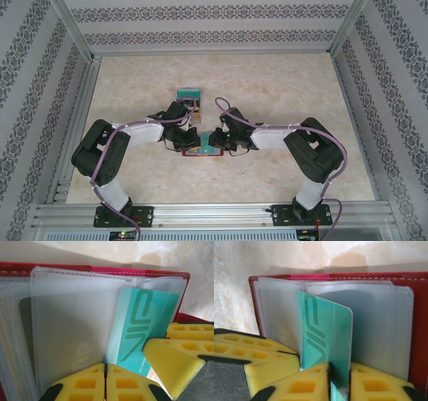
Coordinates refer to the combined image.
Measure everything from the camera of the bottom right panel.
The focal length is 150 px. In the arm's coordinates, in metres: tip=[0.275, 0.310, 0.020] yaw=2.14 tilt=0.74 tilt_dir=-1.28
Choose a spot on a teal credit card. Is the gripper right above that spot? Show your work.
Teal credit card: at (325, 329)
Where the gripper would land: (340, 369)
Gap right in the picture: about -0.006 m
Gap up in the picture: about 0.026 m
Picture right, in the arm's axes = (cos(yaw), sin(yaw)) = (cos(2.14), sin(2.14)) = (-0.539, 0.842)
Picture up, in the arm's axes = (-sin(yaw), cos(yaw)) = (-0.842, -0.539)
Move = gap right * picture right + gap up * picture up = -0.006 * (-0.539, 0.842) + 0.026 * (-0.842, -0.539) = (-0.019, -0.019) m
New position = tip + move = (0.275, 0.310) + (-0.019, -0.019) = (0.256, 0.291) m
Length of the move = sqrt((-0.019)^2 + (-0.019)^2) = 0.027 m
Lined up (within 0.02 m)? 0.027 >= 0.02, so no
